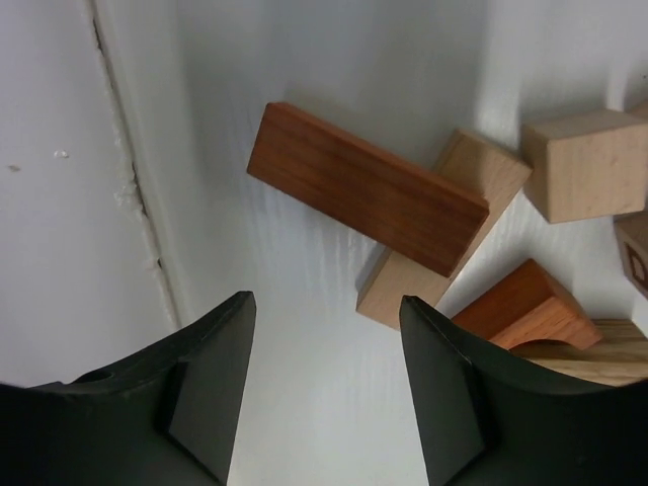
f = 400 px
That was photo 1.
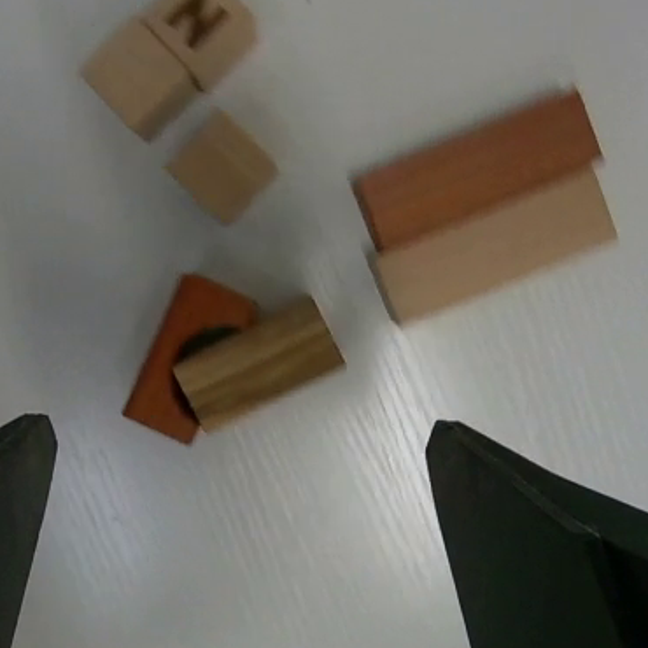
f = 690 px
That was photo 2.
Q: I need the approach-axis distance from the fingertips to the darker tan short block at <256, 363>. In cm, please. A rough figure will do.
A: About 8 centimeters.
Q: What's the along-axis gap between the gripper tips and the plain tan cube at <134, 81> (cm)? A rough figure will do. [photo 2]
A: About 15 centimeters.
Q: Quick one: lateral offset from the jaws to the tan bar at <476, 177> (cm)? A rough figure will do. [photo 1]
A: Right by 6 centimeters.
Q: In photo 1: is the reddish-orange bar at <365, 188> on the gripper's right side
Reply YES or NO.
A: YES.
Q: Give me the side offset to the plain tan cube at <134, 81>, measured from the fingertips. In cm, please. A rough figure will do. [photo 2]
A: Left by 4 centimeters.
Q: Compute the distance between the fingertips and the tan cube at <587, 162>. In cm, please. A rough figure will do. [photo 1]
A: About 10 centimeters.
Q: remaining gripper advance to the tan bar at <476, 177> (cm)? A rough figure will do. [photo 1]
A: About 3 centimeters.
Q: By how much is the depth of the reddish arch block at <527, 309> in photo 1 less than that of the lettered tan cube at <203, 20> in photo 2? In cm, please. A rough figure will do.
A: 9 centimeters.
